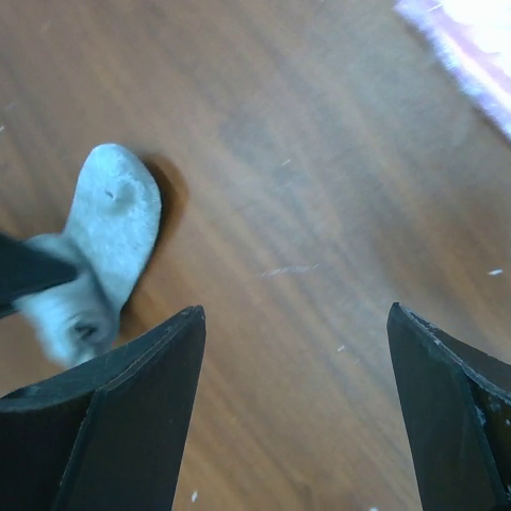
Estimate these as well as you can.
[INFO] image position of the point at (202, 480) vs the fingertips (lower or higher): lower
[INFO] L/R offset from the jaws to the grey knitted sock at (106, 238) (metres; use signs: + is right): -0.141
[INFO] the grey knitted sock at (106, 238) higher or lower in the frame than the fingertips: higher
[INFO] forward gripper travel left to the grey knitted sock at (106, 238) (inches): 5.1
